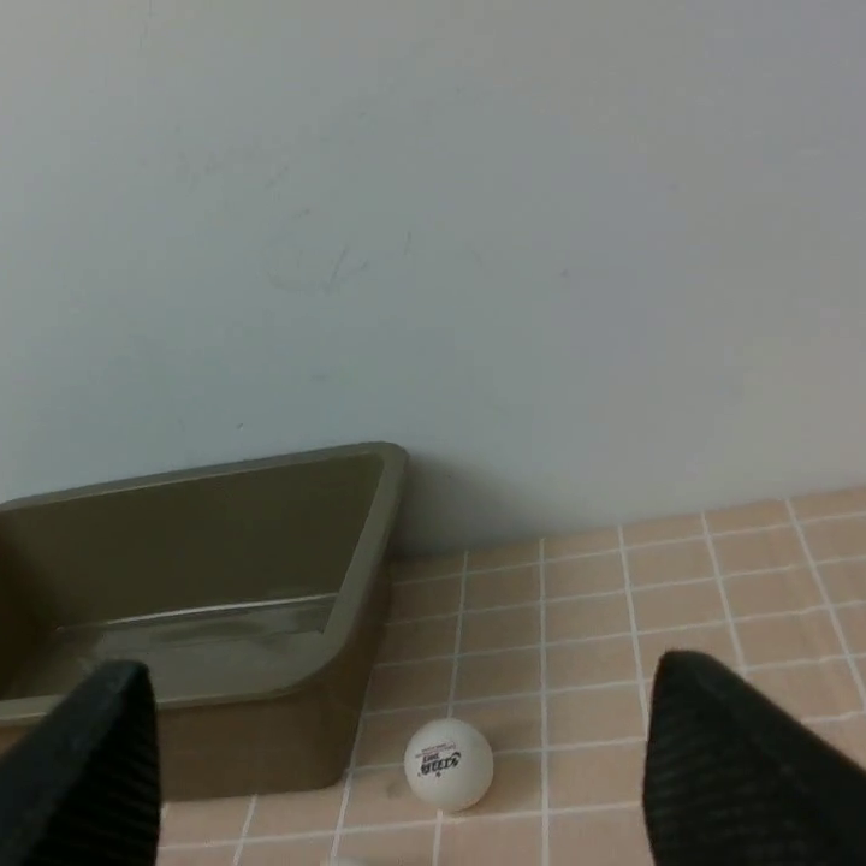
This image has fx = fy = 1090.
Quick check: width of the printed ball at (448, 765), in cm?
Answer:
roughly 4.0 cm
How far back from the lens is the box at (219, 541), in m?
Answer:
0.691 m.
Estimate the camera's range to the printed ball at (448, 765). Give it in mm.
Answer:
481 mm, roughly.
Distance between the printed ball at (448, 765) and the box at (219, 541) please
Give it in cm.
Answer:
Straight line: 25.9 cm.
